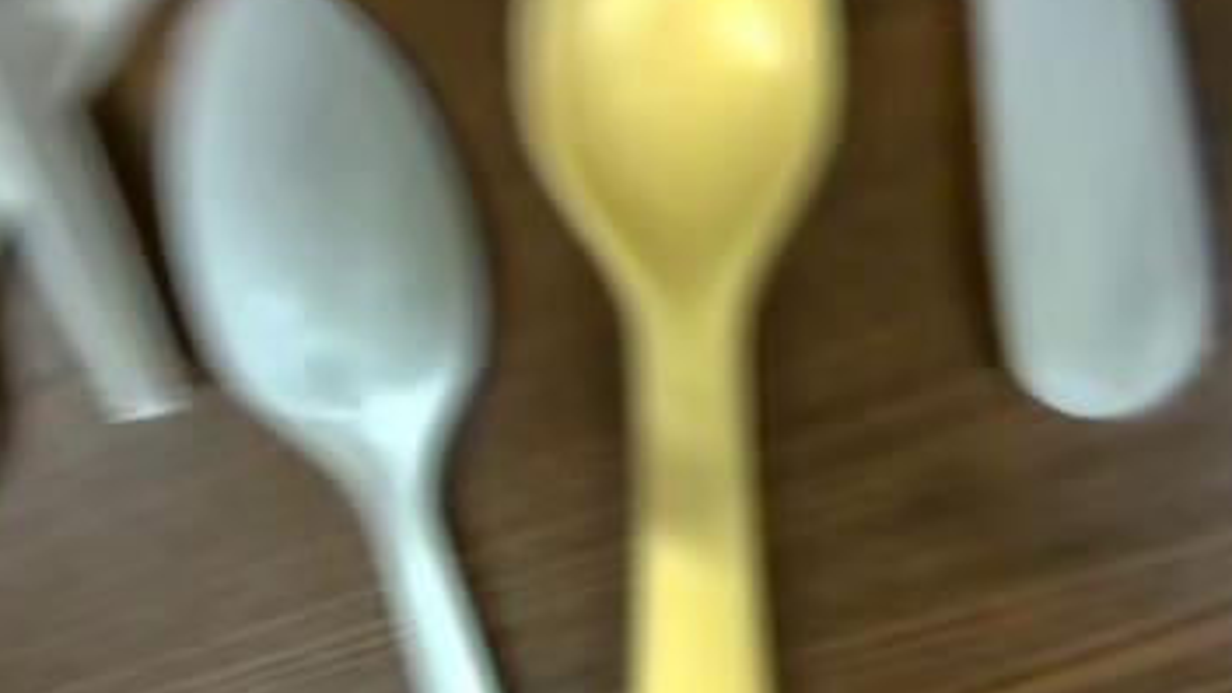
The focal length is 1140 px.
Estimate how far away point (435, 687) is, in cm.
16.7
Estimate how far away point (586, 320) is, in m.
0.15
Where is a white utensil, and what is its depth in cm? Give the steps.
Location: (1100, 222)
Edge pixels: (981, 118), (1186, 98)
Size in the image = sqrt((1186 - 981)**2 + (118 - 98)**2) = 206 px
Physical size ~ 2.2 cm
Depth = focal length * physical size / size in the image = 1140 * 2.2 / 206 = 12.2 cm
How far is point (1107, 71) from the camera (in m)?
0.12
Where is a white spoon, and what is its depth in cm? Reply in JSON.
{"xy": [313, 190], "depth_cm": 14.3}
